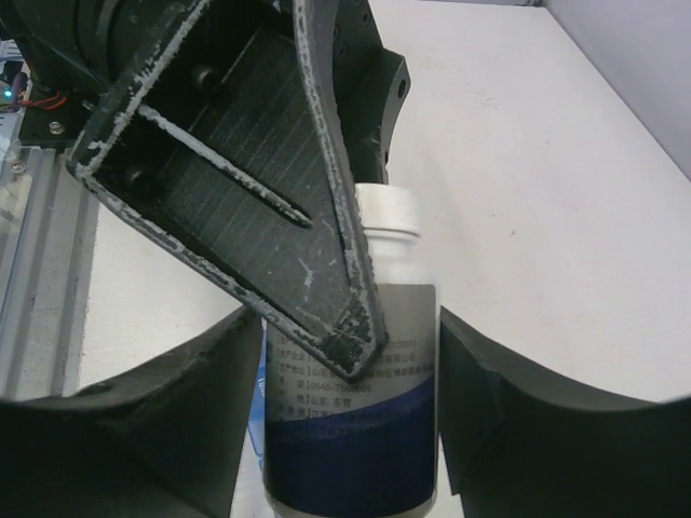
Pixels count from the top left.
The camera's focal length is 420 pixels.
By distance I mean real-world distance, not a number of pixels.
How distant is the spot at pixel [165, 396] from the spot at pixel [560, 16]? Tell me briefly.
My estimate is 93.9 centimeters.
nearer the camera? the spot at pixel [556, 214] or the spot at pixel [466, 93]
Tell me briefly.
The spot at pixel [556, 214], I think.
Can you tell how far the spot at pixel [173, 341] is from the camera? Tell me briefly.
The camera is 33.2 centimeters from the spot at pixel [173, 341].
